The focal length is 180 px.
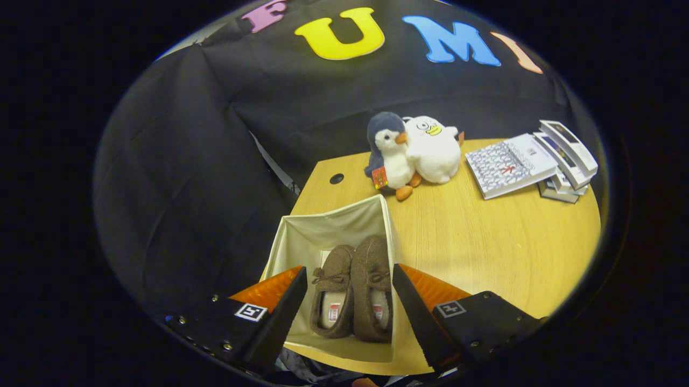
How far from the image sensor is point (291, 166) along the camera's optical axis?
931 mm

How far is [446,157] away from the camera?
14.34 inches

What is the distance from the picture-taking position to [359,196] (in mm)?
537

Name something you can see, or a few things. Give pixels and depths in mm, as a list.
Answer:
- light wooden table (484, 241): 281 mm
- open fabric storage box (301, 237): 336 mm

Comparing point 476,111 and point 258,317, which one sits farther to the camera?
point 476,111

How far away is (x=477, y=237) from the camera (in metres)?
0.296

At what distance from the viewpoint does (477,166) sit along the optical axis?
14.60 inches

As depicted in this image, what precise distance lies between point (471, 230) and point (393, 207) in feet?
0.698

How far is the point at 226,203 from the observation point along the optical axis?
26.60 inches

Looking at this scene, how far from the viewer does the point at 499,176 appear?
12.12 inches

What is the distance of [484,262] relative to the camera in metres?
0.255

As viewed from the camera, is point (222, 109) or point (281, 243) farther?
point (222, 109)

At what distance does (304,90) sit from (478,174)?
714 mm

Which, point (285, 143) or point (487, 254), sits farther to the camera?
point (285, 143)

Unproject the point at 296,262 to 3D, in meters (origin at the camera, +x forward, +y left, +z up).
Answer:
(0.302, 0.097, -0.132)

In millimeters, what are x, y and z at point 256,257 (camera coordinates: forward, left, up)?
(793, 485, -342)

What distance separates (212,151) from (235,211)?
0.344 metres

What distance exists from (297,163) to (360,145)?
0.366 meters
